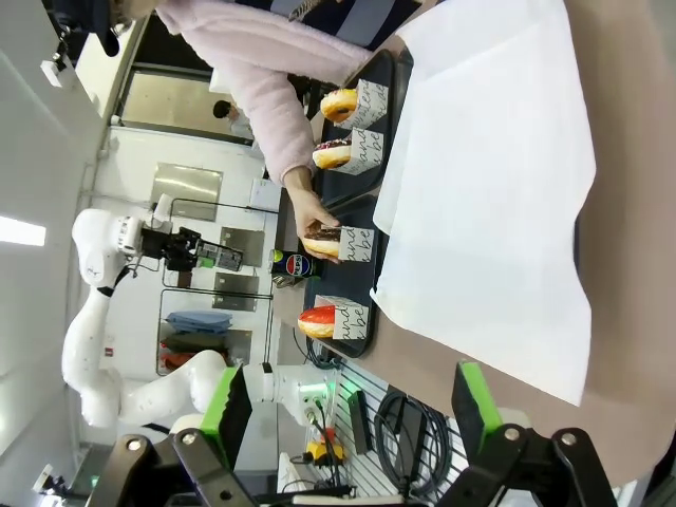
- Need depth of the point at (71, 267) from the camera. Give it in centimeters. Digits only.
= 251.4
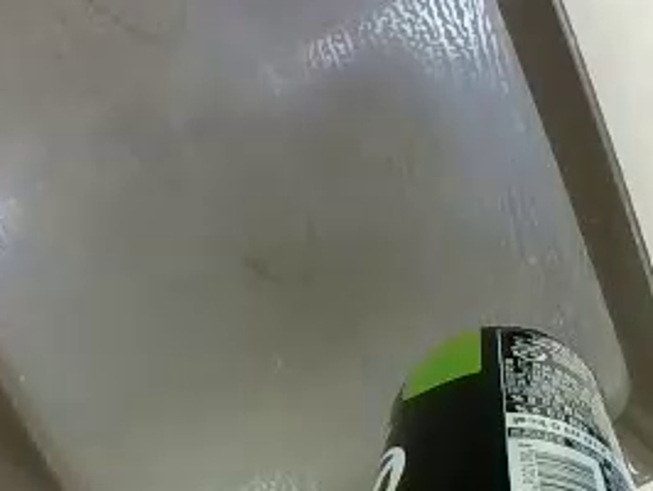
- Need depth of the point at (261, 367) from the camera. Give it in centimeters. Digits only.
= 36.0
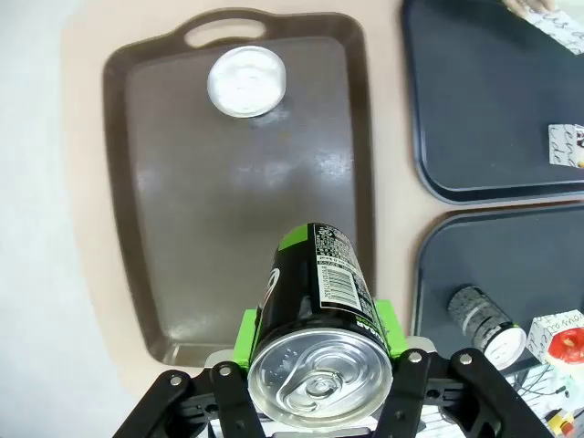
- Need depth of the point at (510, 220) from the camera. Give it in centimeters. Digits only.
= 35.6
